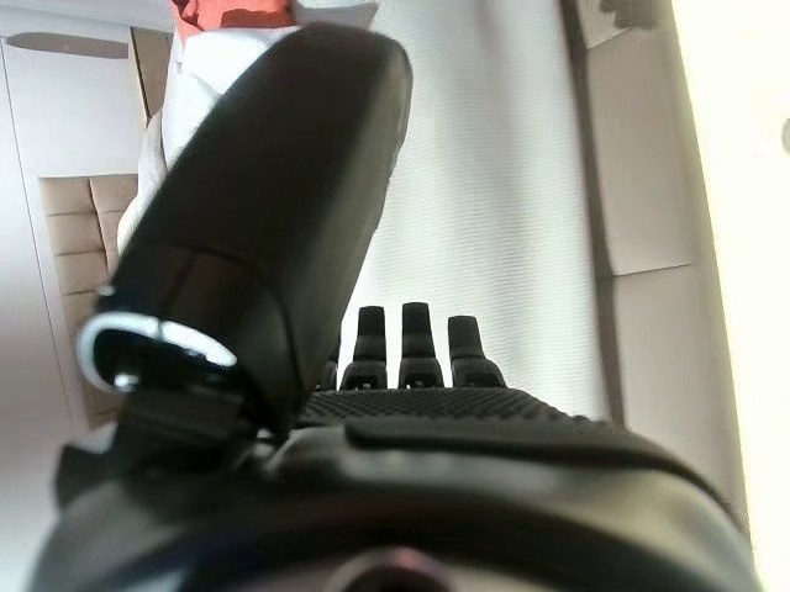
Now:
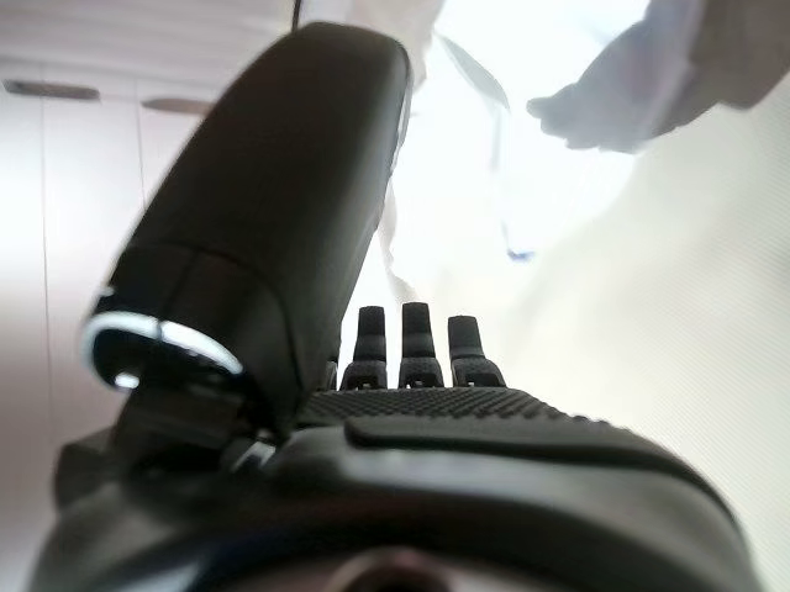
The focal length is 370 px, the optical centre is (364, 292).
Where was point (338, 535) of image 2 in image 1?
on the gripper
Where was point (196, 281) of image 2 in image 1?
on the gripper
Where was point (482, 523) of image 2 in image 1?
on the gripper
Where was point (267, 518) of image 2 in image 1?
on the gripper
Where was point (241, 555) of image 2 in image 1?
on the gripper
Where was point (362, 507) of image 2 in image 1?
on the gripper
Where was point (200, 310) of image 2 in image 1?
on the gripper
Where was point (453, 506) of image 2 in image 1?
on the gripper
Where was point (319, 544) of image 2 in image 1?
on the gripper
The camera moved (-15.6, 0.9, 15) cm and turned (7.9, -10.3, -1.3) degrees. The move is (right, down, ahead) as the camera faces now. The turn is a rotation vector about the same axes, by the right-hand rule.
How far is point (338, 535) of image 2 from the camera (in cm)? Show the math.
Match in image 1: it moves with the camera, so can't triangulate
Depth by eye ≈ 4.6 cm
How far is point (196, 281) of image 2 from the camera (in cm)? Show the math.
Match in image 1: it moves with the camera, so can't triangulate
Depth by eye ≈ 5.0 cm
